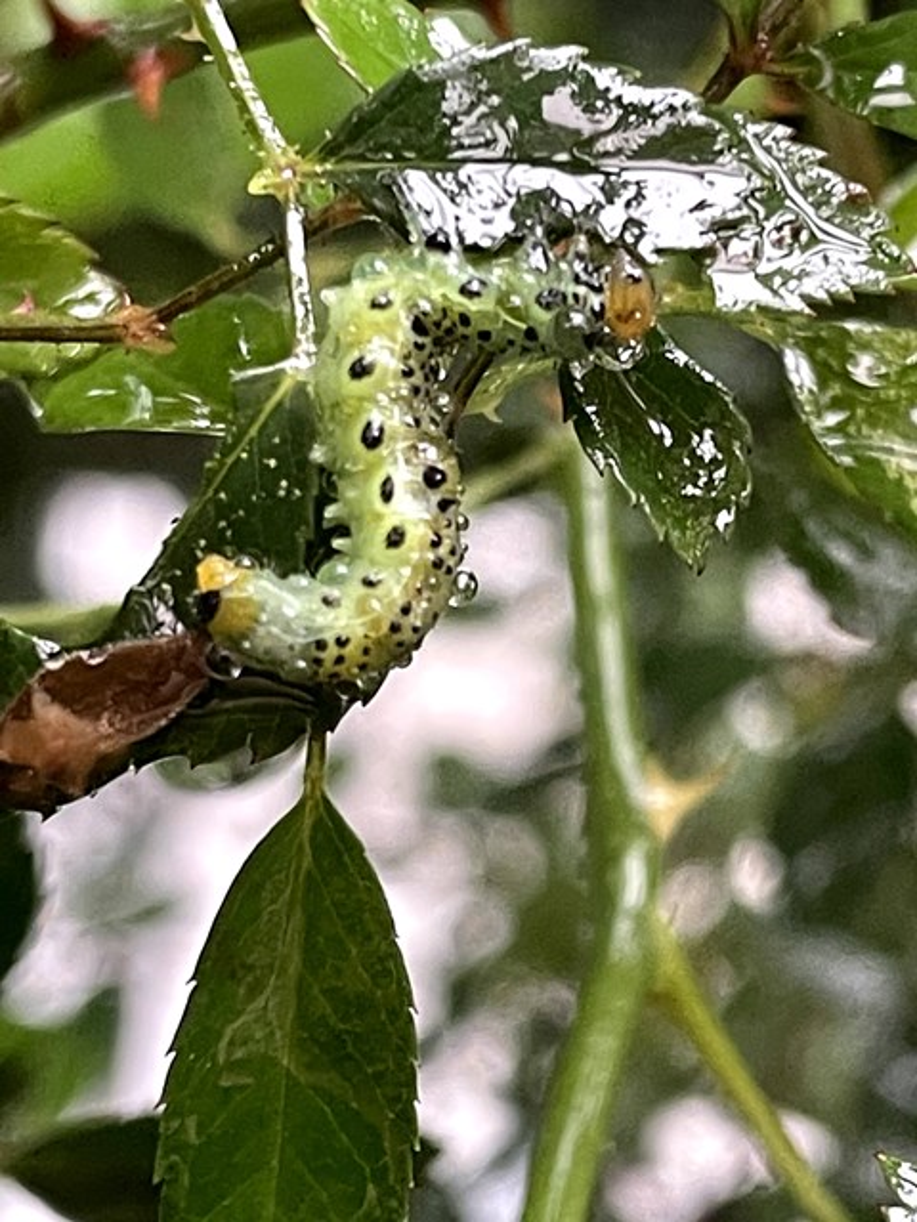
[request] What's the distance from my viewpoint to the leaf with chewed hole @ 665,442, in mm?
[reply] 72 mm
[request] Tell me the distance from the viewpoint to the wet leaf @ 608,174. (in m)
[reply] 0.069 m
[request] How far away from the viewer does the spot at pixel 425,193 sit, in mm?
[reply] 69 mm
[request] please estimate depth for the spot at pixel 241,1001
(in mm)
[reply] 74 mm
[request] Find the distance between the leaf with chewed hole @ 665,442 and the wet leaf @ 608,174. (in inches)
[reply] 0.3 in
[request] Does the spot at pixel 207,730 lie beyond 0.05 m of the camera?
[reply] Yes
